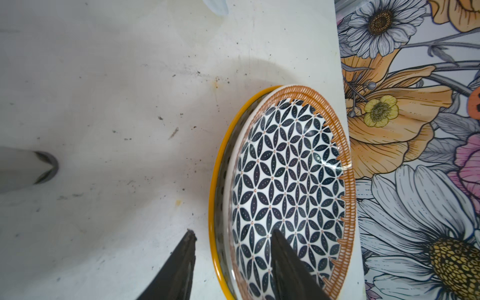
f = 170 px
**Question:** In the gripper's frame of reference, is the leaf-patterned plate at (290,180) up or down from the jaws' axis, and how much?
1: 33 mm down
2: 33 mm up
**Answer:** 1: 33 mm down

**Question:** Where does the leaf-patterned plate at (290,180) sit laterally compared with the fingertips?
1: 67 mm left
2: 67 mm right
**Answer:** 2: 67 mm right

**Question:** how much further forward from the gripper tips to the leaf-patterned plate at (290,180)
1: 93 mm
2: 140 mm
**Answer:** 1: 93 mm

